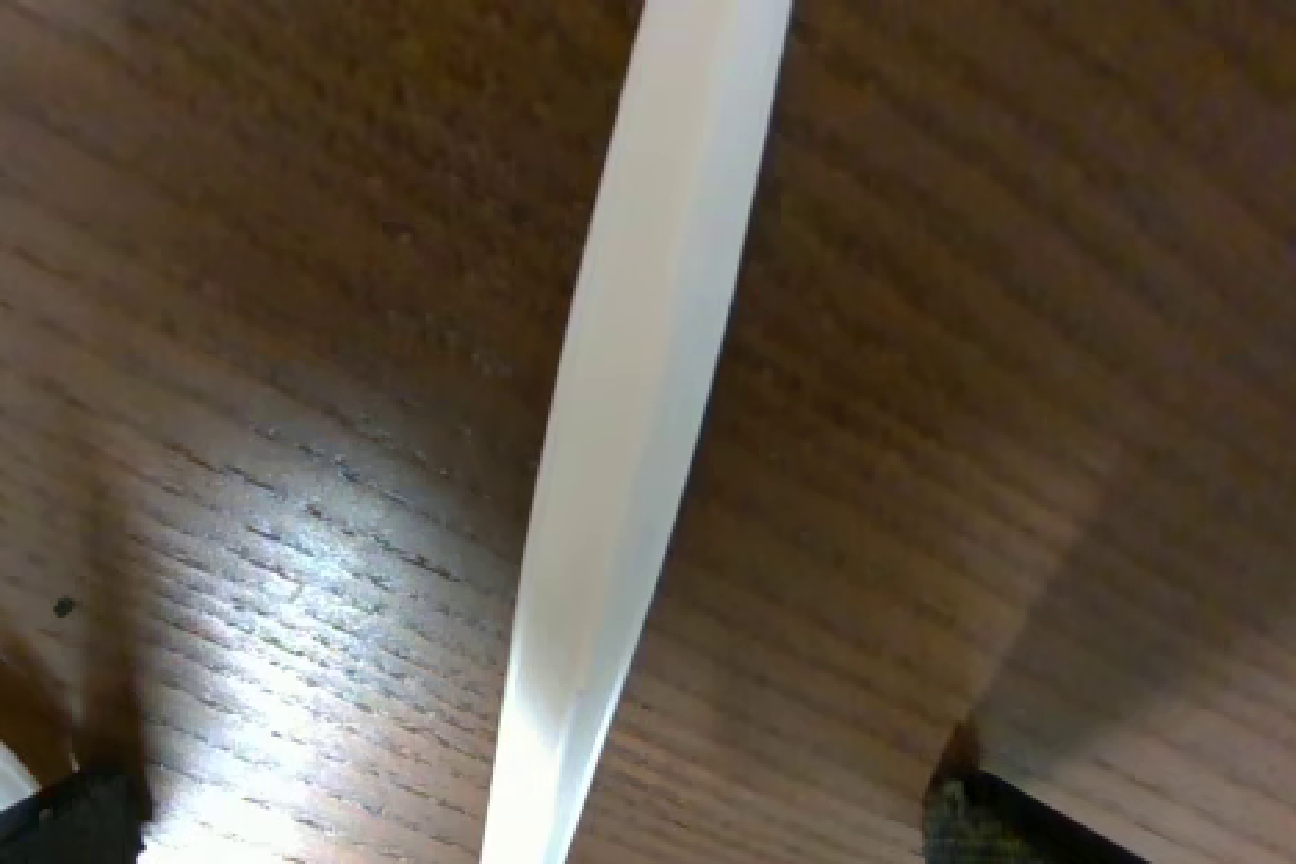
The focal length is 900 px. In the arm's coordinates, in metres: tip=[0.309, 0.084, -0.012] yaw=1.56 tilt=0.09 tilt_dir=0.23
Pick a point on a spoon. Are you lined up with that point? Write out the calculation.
Spoon: pixel (690, 128)
Spot straight below the gripper: (513, 818)
Error right in the image: about 0.011 m
Error up in the image: about 0.068 m
Image right, in the arm's axes = (cos(yaw), sin(yaw)) = (cos(1.56), sin(1.56)) = (0.011, 1.000)
Image up, in the arm's axes = (-sin(yaw), cos(yaw)) = (-1.000, 0.011)
Move = error right * image right + error up * image up = 0.011 * (0.011, 1.000) + 0.068 * (-1.000, 0.011) = (-0.068, 0.012) m
Target = tip + move = (0.309, 0.084) + (-0.068, 0.012) = (0.241, 0.096) m
Length of the move = sqrt((-0.068)^2 + 0.012^2) = 0.069 m
Lined up (within 0.02 m)? 0.069 >= 0.02, so no
